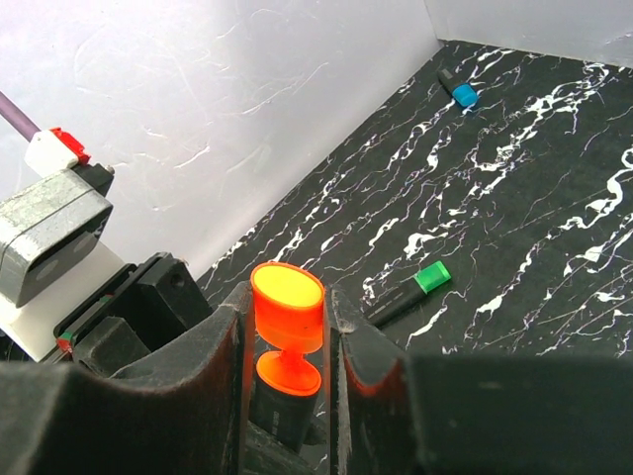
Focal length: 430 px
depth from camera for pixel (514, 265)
About 45.7 centimetres.
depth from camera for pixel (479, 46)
About 70.7 centimetres.
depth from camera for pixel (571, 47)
About 58.6 centimetres.
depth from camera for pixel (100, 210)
About 16.3 centimetres.
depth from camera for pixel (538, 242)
About 45.9 centimetres.
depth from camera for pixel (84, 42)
About 50.7 centimetres.
